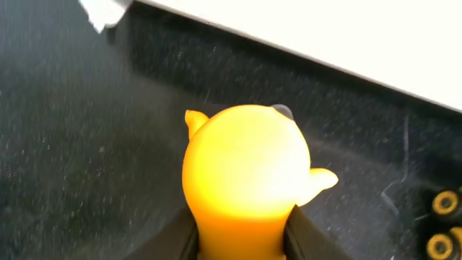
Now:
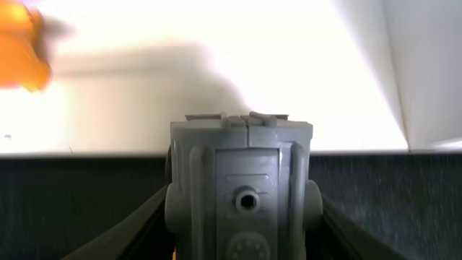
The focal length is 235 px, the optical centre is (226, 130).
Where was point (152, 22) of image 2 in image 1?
out of view
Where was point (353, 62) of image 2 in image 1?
out of view
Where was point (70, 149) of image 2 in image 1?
[381, 75]
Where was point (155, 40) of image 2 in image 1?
out of view
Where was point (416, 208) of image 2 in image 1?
out of view
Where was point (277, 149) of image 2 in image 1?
out of view
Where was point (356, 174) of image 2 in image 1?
out of view
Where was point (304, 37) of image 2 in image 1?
out of view
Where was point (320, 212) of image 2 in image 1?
on the gripper
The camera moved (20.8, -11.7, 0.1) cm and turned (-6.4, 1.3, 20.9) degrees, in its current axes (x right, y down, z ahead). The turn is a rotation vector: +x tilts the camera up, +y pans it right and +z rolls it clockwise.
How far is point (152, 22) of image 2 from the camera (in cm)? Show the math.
Match in image 1: out of view, so can't triangulate
Depth ≈ 19.3 cm
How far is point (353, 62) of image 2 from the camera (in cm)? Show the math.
Match in image 1: out of view, so can't triangulate
Depth ≈ 17.9 cm
